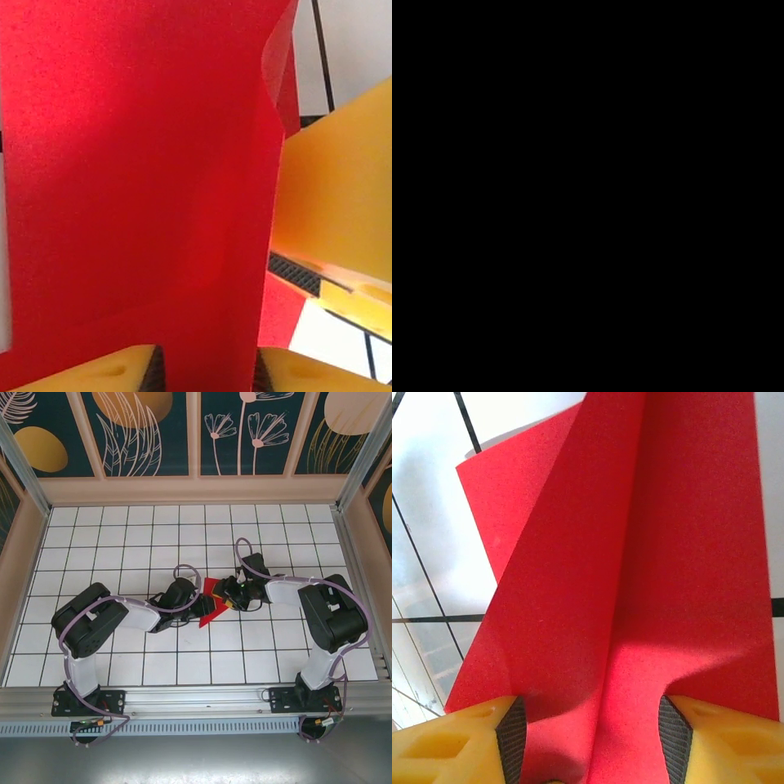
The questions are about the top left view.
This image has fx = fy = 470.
Q: need to line up on the paper near (132,146), how much each way
I need it in centimetres. Answer in a sentence.
A: That's 2 cm to the left and 4 cm up.
Q: Please estimate how far the paper near (132,146) lies ahead of the gripper tips along its pointing axis. I need it in centimetres. Answer in a sentence.
A: That'd be 3 cm.
